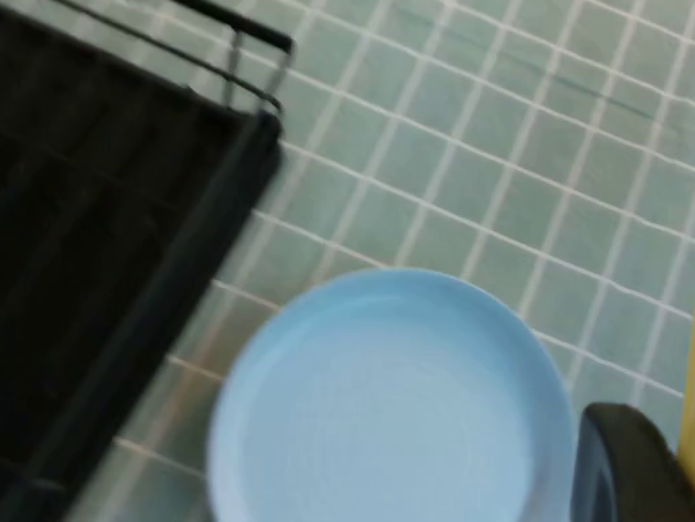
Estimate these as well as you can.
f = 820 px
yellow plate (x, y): No yellow plate visible.
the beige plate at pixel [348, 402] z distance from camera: No beige plate in view.
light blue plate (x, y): [388, 428]
